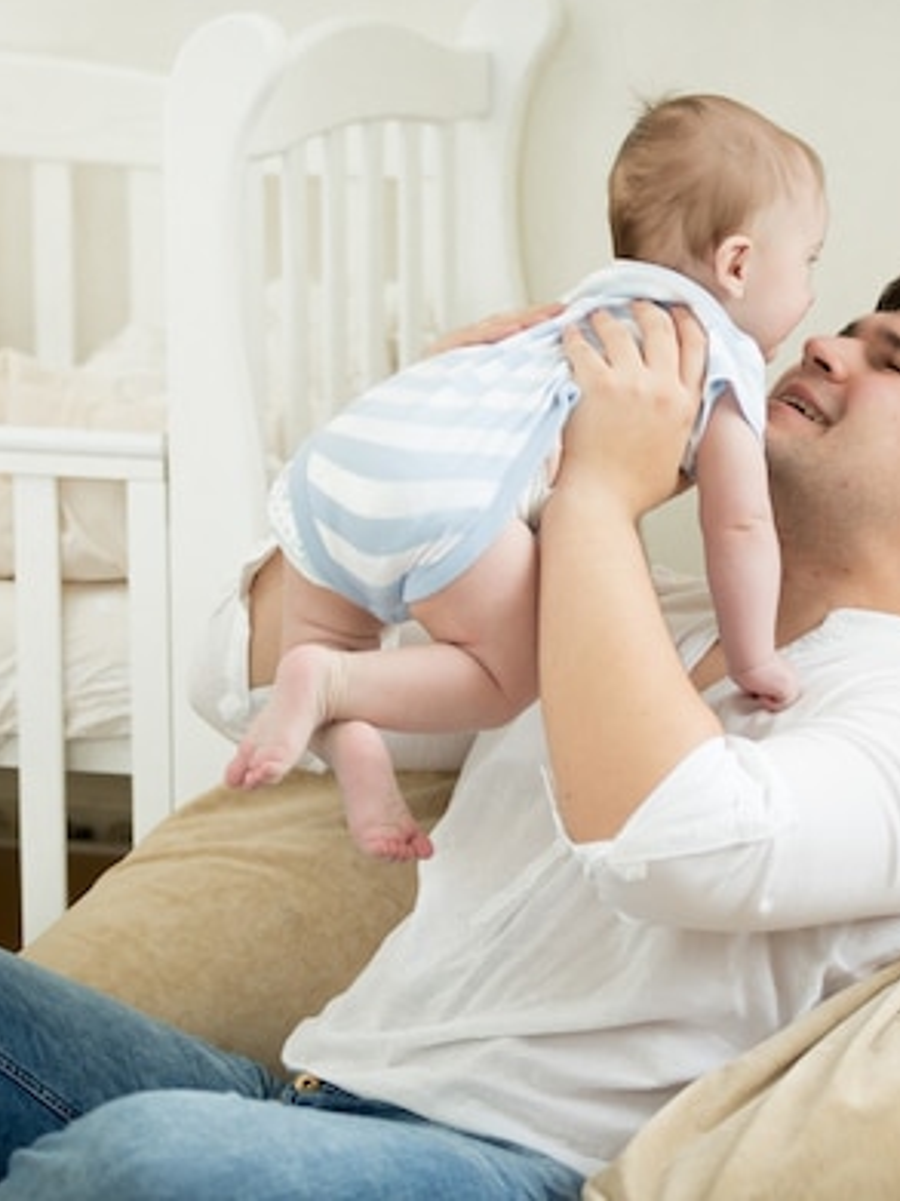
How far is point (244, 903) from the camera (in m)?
1.87
